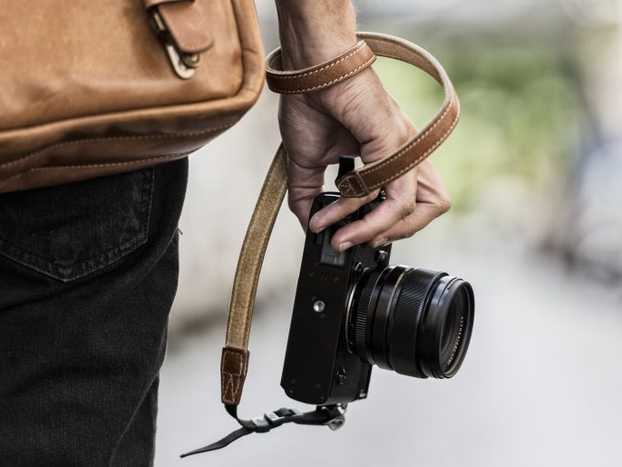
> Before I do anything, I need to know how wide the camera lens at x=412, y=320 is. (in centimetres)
7.6 cm
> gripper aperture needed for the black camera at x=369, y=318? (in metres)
0.115 m
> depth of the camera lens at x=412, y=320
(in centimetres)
97.4 cm
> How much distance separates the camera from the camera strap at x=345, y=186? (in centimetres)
89.5 cm
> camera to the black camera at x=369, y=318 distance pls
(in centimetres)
98.4 cm
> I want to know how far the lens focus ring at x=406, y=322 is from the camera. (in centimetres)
97.3 cm
